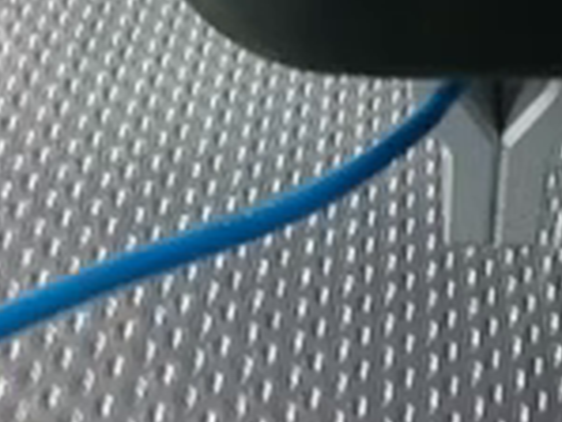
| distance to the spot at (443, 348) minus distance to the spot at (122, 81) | -112 millimetres |
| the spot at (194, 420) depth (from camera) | 457 millimetres |
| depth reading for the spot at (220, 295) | 511 millimetres |
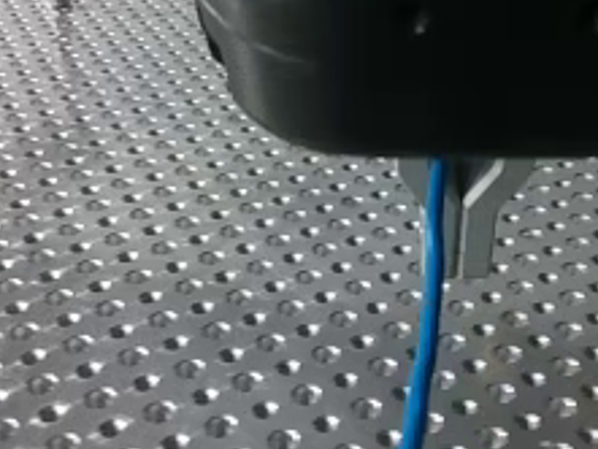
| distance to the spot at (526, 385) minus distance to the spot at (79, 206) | -94 millimetres |
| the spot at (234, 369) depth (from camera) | 276 millimetres |
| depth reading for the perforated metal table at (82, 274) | 321 millimetres |
